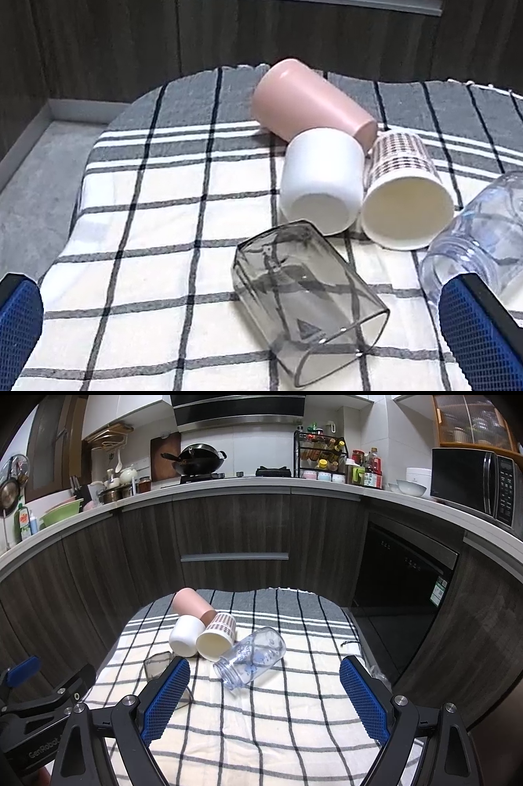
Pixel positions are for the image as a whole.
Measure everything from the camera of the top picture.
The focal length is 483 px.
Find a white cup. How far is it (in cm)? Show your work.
Location: (321, 179)
Edges: (282, 171), (364, 189)
Apparent size = √((364 − 282)² + (189 − 171)²) = 84 px
Real size ≈ 6.3 cm
Distance from the camera = focal length × real size / apparent size = 483 × 6.3 / 84 = 36.2 cm
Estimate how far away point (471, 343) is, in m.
0.089
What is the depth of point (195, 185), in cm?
42.8
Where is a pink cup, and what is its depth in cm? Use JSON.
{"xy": [314, 100], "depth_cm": 43.1}
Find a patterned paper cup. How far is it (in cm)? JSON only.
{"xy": [406, 190], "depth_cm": 34.2}
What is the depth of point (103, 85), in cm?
122.3
